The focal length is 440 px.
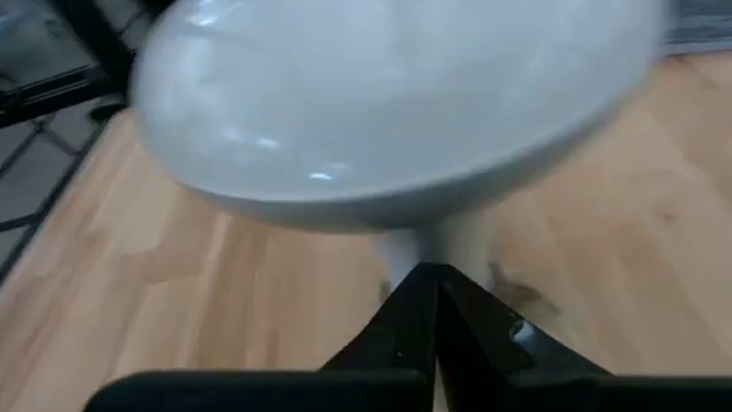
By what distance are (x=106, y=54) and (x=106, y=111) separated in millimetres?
70

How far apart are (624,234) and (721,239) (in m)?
0.04

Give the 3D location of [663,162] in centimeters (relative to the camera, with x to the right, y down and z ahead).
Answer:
(17.0, -2.5, 24.0)

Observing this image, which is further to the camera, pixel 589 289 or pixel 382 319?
pixel 589 289

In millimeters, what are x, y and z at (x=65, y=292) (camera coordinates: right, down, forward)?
(-217, 62, 328)

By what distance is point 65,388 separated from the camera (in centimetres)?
26.6

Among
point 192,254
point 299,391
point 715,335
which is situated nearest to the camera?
point 299,391

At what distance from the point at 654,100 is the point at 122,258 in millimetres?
389

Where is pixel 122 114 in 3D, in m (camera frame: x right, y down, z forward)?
(-0.281, -0.107, 0.521)

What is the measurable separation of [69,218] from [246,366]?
0.866ft

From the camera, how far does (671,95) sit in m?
0.27

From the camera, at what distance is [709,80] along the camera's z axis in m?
0.27

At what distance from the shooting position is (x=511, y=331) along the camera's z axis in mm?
68

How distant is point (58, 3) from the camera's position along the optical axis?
49.5 cm

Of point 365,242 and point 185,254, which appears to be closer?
point 365,242

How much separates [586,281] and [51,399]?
0.30 meters

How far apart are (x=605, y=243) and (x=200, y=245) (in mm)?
260

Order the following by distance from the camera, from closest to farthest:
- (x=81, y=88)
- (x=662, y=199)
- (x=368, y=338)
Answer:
(x=368, y=338), (x=662, y=199), (x=81, y=88)

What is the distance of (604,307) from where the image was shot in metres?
0.20

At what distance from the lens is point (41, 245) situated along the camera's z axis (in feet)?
1.25

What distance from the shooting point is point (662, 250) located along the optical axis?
0.21 metres

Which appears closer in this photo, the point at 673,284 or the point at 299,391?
the point at 299,391

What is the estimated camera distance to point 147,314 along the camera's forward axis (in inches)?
11.32
